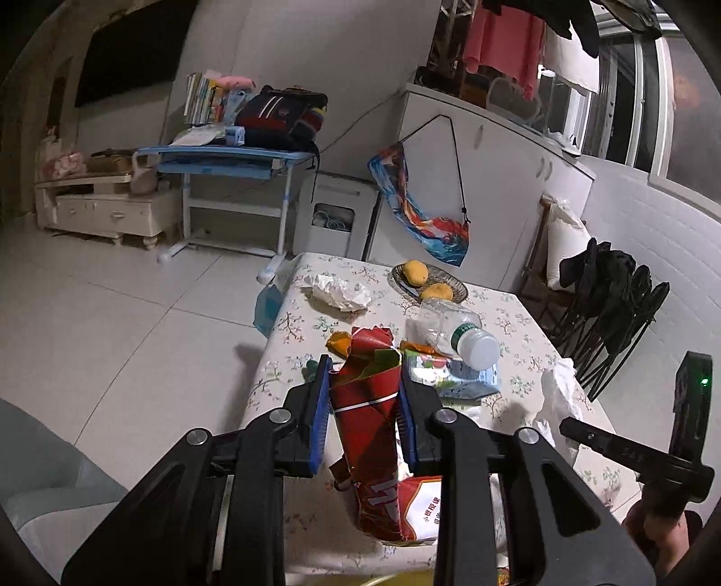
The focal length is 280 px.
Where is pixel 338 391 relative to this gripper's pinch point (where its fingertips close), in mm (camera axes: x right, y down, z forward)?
(-7, 1, -34)

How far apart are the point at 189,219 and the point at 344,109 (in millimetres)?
1017

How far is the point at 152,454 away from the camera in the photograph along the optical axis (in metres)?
0.447

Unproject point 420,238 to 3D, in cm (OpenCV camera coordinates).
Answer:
(28.8, -25.7, 126.6)

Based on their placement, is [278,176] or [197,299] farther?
[278,176]

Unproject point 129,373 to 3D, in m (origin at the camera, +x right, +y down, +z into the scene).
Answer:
(-0.703, 0.245, 0.606)

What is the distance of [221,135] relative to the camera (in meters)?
0.932

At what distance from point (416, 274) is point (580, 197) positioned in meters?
1.440

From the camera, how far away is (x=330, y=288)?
0.388 m

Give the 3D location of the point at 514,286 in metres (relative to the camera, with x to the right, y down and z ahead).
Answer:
(0.921, -0.041, 1.464)

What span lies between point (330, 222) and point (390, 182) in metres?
0.351

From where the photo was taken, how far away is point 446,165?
1.140 meters

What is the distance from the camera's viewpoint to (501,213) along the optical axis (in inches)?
49.15

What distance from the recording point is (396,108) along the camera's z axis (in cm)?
120.5

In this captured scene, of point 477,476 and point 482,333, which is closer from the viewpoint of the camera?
point 477,476

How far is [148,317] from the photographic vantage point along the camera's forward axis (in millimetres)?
823

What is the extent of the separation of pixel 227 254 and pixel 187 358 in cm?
75.5

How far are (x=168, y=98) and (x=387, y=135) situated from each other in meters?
1.385

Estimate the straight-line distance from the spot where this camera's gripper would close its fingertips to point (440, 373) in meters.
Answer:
0.164

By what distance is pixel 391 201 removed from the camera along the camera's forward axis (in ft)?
3.921

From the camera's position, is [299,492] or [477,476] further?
[299,492]

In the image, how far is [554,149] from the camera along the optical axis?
104.3 centimetres

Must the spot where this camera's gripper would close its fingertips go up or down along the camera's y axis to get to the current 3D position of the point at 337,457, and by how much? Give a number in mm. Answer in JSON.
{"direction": "down", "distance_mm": 108}

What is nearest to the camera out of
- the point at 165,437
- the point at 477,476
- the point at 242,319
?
the point at 477,476

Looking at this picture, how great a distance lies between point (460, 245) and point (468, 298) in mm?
839

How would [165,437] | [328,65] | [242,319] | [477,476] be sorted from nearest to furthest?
1. [477,476]
2. [165,437]
3. [242,319]
4. [328,65]

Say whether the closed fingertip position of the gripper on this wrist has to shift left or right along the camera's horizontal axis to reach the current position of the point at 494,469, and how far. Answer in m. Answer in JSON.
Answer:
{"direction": "right", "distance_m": 0.039}
